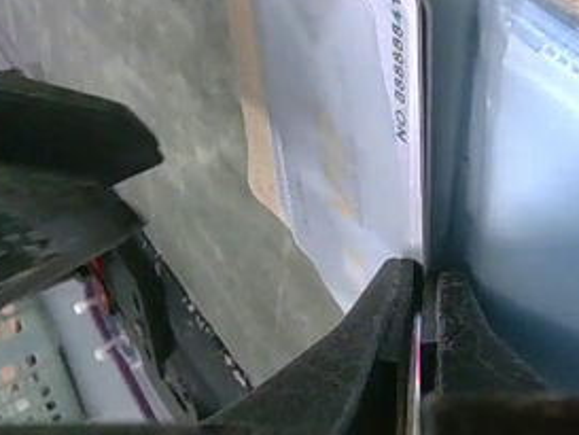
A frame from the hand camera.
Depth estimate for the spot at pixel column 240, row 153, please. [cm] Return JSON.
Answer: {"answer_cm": 23.6}
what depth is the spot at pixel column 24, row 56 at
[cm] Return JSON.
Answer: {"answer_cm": 47.1}
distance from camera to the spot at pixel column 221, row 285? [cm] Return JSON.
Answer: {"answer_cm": 30.2}
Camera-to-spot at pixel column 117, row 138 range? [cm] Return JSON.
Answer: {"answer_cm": 16.6}
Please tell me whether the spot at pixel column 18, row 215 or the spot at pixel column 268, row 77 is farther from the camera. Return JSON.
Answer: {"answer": "spot at pixel column 268, row 77"}
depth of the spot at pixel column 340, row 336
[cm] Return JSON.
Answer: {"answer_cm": 10.6}
